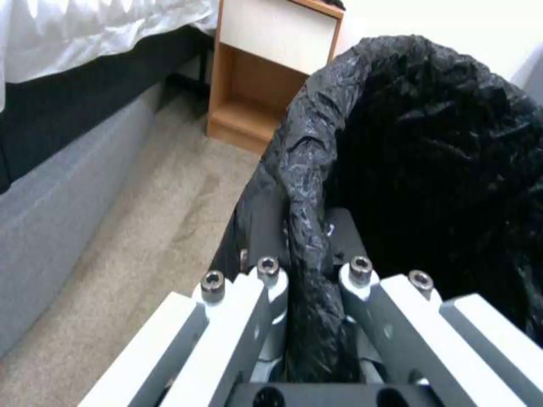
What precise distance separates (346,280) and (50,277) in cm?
57.6

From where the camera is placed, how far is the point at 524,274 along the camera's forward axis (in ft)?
0.685

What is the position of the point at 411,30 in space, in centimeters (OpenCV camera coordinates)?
(55.8, -52.3, 111.4)

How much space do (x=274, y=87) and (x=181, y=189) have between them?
622 millimetres

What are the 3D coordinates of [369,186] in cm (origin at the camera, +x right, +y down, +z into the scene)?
(8.0, -1.0, 22.9)

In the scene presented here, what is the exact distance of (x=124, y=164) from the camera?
728mm

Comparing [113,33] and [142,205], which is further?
[142,205]

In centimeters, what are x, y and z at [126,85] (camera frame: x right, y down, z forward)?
(-34.7, -20.7, 64.7)

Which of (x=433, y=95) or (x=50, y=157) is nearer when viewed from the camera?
(x=433, y=95)

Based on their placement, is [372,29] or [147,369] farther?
[372,29]

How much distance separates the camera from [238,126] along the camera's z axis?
1.050 metres

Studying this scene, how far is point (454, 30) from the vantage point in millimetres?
1101

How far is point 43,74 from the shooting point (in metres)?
0.374

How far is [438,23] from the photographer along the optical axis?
110.0 centimetres

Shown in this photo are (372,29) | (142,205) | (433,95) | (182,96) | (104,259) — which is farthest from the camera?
(182,96)

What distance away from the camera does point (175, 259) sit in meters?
0.636

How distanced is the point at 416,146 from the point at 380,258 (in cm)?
8.9

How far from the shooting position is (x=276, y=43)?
35.92 inches

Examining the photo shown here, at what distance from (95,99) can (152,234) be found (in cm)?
25.2

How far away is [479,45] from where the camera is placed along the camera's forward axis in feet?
3.646

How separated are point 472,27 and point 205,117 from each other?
1103 millimetres

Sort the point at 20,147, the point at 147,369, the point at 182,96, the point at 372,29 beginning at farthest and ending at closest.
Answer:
the point at 182,96, the point at 372,29, the point at 20,147, the point at 147,369

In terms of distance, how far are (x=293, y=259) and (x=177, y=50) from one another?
36.65 inches
